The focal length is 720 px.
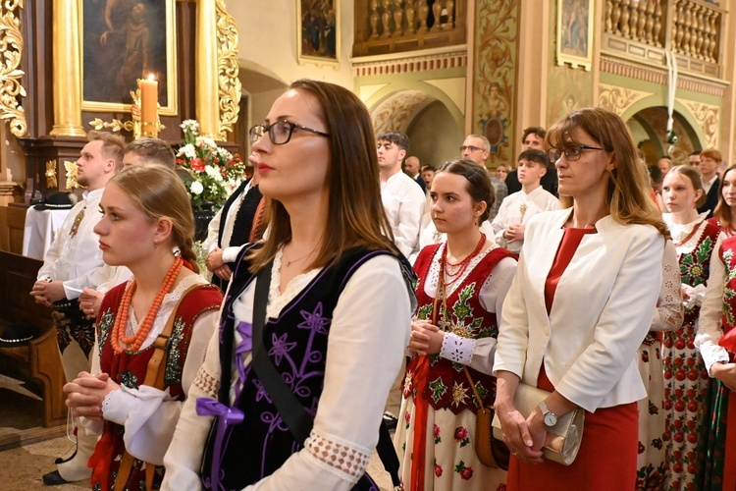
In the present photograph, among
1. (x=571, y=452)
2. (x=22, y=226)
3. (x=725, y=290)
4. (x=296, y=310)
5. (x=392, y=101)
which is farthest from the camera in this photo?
(x=392, y=101)

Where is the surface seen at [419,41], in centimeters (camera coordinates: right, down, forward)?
(80, -315, 1109)

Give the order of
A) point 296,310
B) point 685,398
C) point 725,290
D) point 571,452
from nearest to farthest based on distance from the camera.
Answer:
point 296,310
point 571,452
point 725,290
point 685,398

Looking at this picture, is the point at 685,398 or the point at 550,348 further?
the point at 685,398

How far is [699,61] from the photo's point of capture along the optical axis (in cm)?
1352

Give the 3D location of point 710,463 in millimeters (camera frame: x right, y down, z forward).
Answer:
(1413, 900, 2959)

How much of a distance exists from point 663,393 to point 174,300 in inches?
92.2

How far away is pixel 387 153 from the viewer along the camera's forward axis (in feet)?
17.7

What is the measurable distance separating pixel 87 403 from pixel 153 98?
15.1 ft

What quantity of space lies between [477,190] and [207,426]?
150cm

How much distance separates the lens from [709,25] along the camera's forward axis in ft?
45.3

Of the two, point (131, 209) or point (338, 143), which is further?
point (131, 209)

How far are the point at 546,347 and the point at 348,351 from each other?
0.97 m

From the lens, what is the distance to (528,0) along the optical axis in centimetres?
973

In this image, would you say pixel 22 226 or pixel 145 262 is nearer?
pixel 145 262

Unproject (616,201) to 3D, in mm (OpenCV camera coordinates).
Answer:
(725, -127, 2094)

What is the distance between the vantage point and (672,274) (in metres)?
2.83

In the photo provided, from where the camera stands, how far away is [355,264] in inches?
53.0

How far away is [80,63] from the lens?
6.02 m

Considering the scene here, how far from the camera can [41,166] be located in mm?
5828

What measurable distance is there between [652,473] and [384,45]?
9166mm

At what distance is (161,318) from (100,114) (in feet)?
15.7

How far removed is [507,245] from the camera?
171 inches
